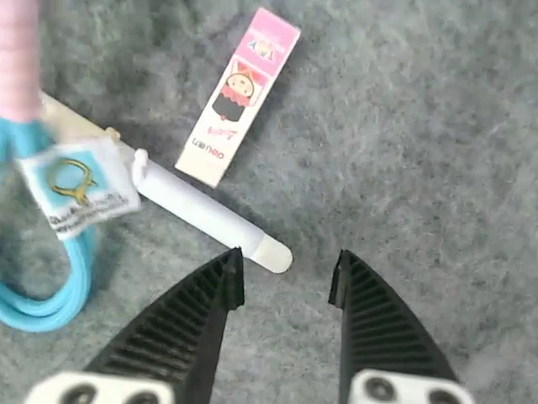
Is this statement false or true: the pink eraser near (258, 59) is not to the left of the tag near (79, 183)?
true
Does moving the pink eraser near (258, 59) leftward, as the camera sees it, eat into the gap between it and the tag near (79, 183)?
yes
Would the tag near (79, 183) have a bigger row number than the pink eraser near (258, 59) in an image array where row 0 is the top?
yes
